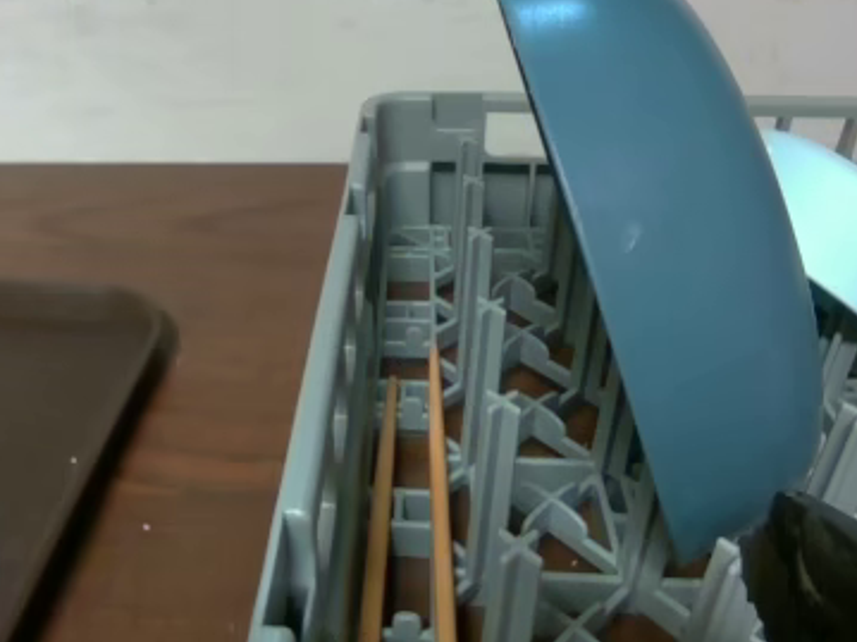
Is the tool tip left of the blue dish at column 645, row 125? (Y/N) Y
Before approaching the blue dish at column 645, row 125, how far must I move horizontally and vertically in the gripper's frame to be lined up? right 0.064 metres / up 0.030 metres
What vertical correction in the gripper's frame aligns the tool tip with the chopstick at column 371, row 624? down 0.134 metres
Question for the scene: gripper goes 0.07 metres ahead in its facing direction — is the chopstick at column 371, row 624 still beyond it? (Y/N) Y
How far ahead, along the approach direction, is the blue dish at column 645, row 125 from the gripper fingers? approximately 0.102 metres
